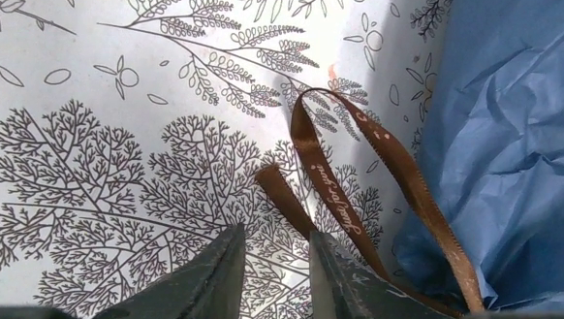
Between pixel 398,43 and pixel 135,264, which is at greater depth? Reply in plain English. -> Of pixel 398,43 and pixel 135,264, the more distant from the viewpoint is pixel 398,43.
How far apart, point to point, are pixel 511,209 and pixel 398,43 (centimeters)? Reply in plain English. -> The Euclidean distance from pixel 511,209 to pixel 398,43 measures 8.2 cm.
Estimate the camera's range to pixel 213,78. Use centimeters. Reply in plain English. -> Measured from the camera, pixel 213,78 is 14.5 cm away.
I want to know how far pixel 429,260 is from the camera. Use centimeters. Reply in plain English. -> Pixel 429,260 is at a depth of 15.3 cm.
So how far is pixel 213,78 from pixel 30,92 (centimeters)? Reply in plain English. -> A string stretched from pixel 213,78 to pixel 30,92 would measure 5.5 cm.
